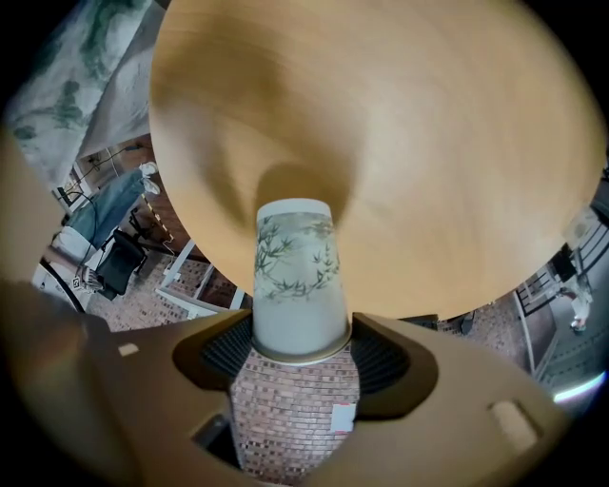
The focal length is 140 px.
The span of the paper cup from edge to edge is 2.0 in.
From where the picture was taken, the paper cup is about 2.7 in away.
